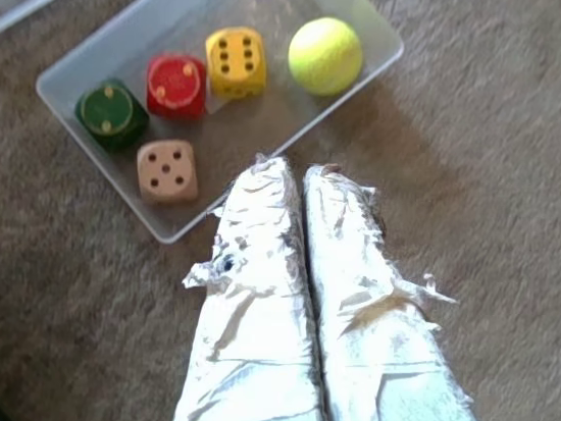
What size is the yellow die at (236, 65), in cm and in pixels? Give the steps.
Actual size ≈ 6.4 cm
Edges: (233, 27), (239, 99)
Apparent size = √((239 − 233)² + (99 − 27)²) = 72 px
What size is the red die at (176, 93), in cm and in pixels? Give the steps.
Actual size ≈ 5.7 cm
Edges: (175, 120), (178, 55)
Apparent size = √((178 − 175)² + (120 − 55)²) = 65 px
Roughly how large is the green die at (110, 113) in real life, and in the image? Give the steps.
Actual size ≈ 5.9 cm
Edges: (92, 90), (134, 144)
Apparent size = √((134 − 92)² + (144 − 90)²) = 68 px
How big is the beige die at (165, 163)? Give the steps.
Actual size ≈ 5.6 cm
Edges: (163, 140), (170, 202)
Apparent size = √((170 − 163)² + (202 − 140)²) = 62 px
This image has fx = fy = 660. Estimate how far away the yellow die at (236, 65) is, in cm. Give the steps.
Distance = focal length × actual size ÷ apparent size = 660 × 6.4 ÷ 72 = 58.7 cm
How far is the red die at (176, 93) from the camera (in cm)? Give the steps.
Distance = focal length × actual size ÷ apparent size = 660 × 5.7 ÷ 65 = 57.9 cm
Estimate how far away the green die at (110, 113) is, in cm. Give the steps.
Distance = focal length × actual size ÷ apparent size = 660 × 5.9 ÷ 68 = 57.3 cm
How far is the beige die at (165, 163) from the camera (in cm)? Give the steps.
Distance = focal length × actual size ÷ apparent size = 660 × 5.6 ÷ 62 = 59.6 cm
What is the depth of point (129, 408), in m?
0.609
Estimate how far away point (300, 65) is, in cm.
58.4
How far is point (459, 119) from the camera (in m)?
0.630
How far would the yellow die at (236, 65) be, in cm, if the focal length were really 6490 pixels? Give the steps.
Distance = focal length × actual size ÷ apparent size = 6490 × 6.4 ÷ 72 = 576.9 cm
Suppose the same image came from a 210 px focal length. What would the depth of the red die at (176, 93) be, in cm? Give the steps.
Distance = focal length × actual size ÷ apparent size = 210 × 5.7 ÷ 65 = 18.4 cm
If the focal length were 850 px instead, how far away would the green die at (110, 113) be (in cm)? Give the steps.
Distance = focal length × actual size ÷ apparent size = 850 × 5.9 ÷ 68 = 73.8 cm
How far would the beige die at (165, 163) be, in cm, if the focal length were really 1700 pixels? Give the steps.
Distance = focal length × actual size ÷ apparent size = 1700 × 5.6 ÷ 62 = 153.5 cm
